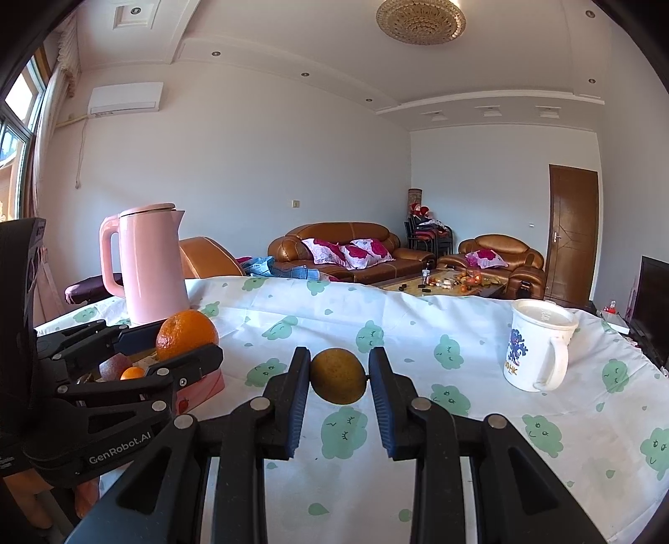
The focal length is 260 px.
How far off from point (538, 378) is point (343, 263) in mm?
2421

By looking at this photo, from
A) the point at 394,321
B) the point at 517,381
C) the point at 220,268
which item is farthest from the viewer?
the point at 220,268

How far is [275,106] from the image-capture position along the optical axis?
242.6 centimetres

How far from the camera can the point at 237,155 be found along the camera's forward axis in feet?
7.594

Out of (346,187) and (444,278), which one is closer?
(444,278)

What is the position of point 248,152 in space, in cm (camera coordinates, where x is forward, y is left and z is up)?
(239.1, 97.1, 147.3)

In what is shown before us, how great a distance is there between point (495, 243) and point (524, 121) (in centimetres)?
214.1

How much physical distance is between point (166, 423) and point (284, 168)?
308.3 cm

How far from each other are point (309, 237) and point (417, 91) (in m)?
2.658

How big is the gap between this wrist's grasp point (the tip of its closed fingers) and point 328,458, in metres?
0.114

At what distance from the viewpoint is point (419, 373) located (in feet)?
0.970

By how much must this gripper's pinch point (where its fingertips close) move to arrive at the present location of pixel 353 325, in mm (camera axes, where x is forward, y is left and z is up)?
(277, -24, -23)

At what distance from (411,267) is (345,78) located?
2.633 meters

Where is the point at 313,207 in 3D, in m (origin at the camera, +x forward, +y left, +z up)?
(3.127, 0.306, 1.021)

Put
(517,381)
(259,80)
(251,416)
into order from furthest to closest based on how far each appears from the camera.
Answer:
(259,80)
(517,381)
(251,416)

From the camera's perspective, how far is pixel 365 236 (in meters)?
3.367

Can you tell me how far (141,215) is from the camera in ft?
1.101

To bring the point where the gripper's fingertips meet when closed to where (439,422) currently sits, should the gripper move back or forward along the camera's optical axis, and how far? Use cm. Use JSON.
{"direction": "back", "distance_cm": 6.3}

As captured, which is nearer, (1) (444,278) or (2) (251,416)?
(2) (251,416)

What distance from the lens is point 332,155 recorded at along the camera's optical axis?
3.146m

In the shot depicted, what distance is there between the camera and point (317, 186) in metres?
3.096

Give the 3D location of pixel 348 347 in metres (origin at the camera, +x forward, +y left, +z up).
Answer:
(0.360, -0.015, -0.085)

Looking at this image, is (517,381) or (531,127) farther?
(531,127)

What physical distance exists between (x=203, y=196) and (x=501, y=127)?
4.433 meters

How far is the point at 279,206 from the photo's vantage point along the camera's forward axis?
9.227 feet

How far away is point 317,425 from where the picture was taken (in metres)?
0.216

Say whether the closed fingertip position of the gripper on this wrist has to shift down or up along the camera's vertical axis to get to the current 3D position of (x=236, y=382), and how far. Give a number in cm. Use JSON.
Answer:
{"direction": "down", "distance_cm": 7.5}
